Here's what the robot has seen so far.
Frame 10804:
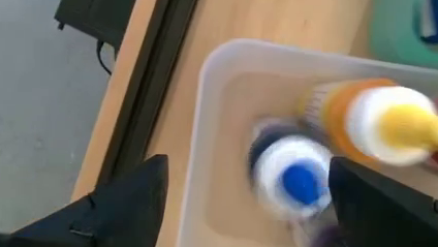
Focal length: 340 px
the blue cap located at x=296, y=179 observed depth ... 0.113 m
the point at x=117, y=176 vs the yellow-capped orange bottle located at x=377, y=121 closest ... the yellow-capped orange bottle located at x=377, y=121
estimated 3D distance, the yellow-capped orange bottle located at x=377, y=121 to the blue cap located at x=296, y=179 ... 0.033 m
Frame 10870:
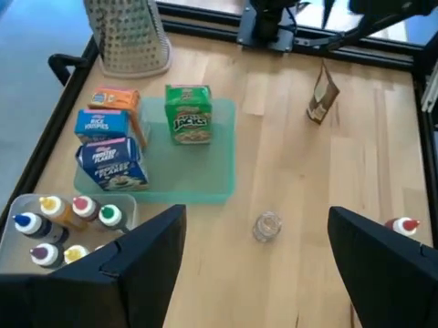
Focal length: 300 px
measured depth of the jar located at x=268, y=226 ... 0.453 m
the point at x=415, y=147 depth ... 0.587 m
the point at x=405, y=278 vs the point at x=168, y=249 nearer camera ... the point at x=405, y=278
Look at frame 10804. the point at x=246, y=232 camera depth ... 0.217 m
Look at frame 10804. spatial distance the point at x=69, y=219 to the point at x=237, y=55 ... 0.100 m
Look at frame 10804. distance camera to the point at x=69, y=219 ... 0.064 m
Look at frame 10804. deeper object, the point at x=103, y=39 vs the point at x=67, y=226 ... the point at x=103, y=39
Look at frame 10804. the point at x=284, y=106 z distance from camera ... 0.209 m
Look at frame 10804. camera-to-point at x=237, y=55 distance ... 0.144 m
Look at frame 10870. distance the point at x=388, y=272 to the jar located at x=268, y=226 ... 0.391 m
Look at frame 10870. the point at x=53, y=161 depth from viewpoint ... 0.552 m
